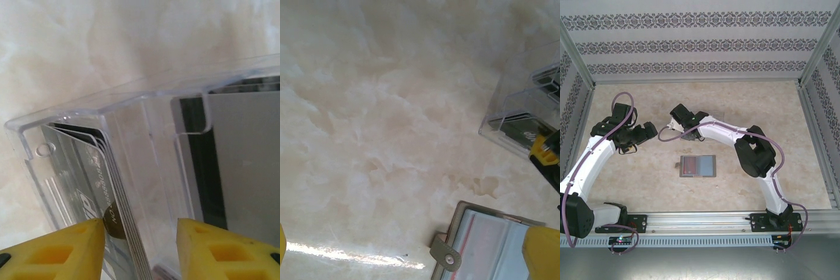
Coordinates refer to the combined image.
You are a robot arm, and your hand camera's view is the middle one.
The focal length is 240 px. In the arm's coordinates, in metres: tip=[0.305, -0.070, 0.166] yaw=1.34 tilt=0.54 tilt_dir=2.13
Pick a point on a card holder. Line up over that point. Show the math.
Card holder: at (486, 253)
Going straight down, the gripper lands at: (343, 171)
Offset right in the image ~ 0.171 m
Offset up in the image ~ -0.113 m
Image right, in the arm's axes = (cos(yaw), sin(yaw)) = (cos(1.34), sin(1.34)) = (0.229, 0.973)
Image up, in the arm's axes = (-sin(yaw), cos(yaw)) = (-0.973, 0.229)
Move = offset right * image right + offset up * image up = 0.171 * (0.229, 0.973) + (-0.113) * (-0.973, 0.229) = (0.149, 0.141) m
Goal = tip + move = (0.305, -0.070) + (0.149, 0.141) = (0.454, 0.071) m
Length of the move = sqrt(0.149**2 + 0.141**2) = 0.205 m
Lined up to begin with (within 0.02 m)? 0.205 >= 0.02, so no
